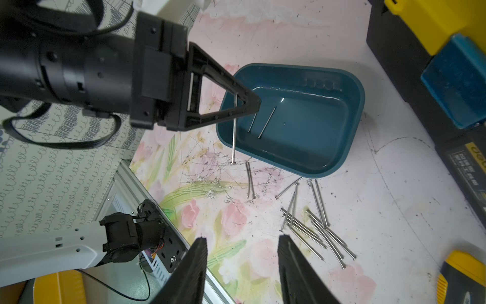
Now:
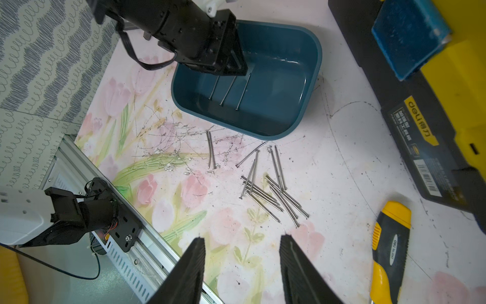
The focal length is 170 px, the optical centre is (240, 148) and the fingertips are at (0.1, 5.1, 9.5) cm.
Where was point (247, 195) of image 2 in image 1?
[288, 229]
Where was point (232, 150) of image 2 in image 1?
[271, 182]
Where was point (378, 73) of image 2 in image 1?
[429, 112]
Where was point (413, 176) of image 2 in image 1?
[484, 223]
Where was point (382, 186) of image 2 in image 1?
[444, 232]
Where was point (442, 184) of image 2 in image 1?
out of view
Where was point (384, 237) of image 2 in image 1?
[453, 293]
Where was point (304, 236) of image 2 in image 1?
[352, 279]
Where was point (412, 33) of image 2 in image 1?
[471, 90]
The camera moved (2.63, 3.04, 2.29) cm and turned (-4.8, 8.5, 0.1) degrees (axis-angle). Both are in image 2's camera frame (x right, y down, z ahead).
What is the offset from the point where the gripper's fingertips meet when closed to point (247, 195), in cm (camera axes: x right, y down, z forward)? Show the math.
Match in image 1: (288, 229)
Lens distortion: small, but non-square pixels can throw off triangulation
Estimated depth ≈ 31.5 cm
Right of the camera ≈ 1.3 cm
Down from the camera ≈ 8.2 cm
Offset = (right, down, depth) − fingertips = (1.3, 8.2, 31.5) − (0.1, 5.1, 9.5) = (1.2, 3.1, 22.0) cm
Between the fingers? no
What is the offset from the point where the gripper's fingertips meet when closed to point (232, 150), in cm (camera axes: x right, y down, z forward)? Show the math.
Match in image 1: (271, 182)
Lens distortion: small, but non-square pixels can throw off triangulation
Estimated depth ≈ 33.5 cm
Right of the camera = (x − centre x) × depth ÷ focal length = (232 − 240) × 33.5 ÷ 170 = -1.6 cm
Down from the camera = (y − centre y) × depth ÷ focal length = (150 − 148) × 33.5 ÷ 170 = 0.4 cm
Offset = (right, down, depth) − fingertips = (-1.6, 0.4, 33.5) − (0.1, 5.1, 9.5) = (-1.7, -4.7, 24.0) cm
Between the fingers? no
